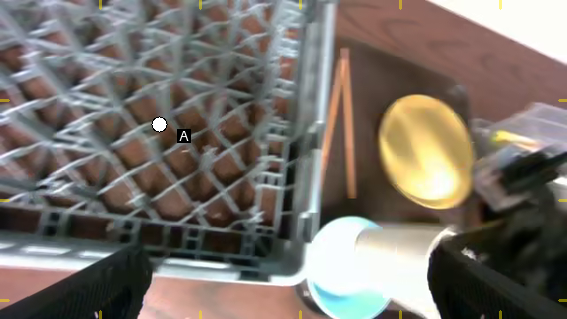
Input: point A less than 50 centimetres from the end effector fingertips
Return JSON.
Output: {"value": true}
